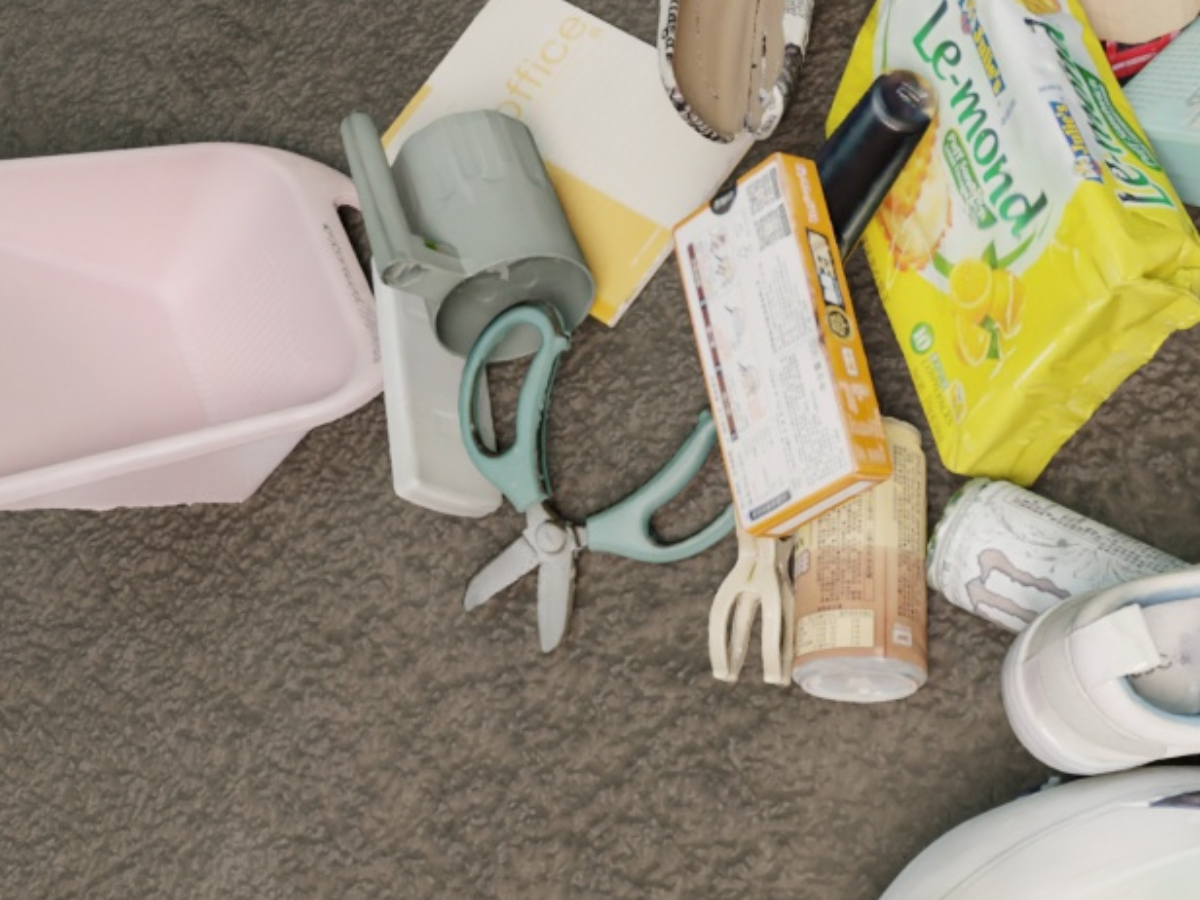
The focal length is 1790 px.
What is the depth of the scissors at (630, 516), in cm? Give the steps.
Edges: (546, 306), (546, 652)
True span across the view ≈ 16.5 cm
Apparent span = 652 - 306 = 346 px
Depth = focal length * true span / apparent span = 1790 * 16.5 / 346 = 85.4 cm
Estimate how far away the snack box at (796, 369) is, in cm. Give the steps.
Edges: (740, 178), (820, 515)
True span across the view ≈ 15.1 cm
Apparent span = sqrt((820 - 740)^2 + (515 - 178)^2) = 346 px
Depth = focal length * true span / apparent span = 1790 * 15.1 / 346 = 78.1 cm
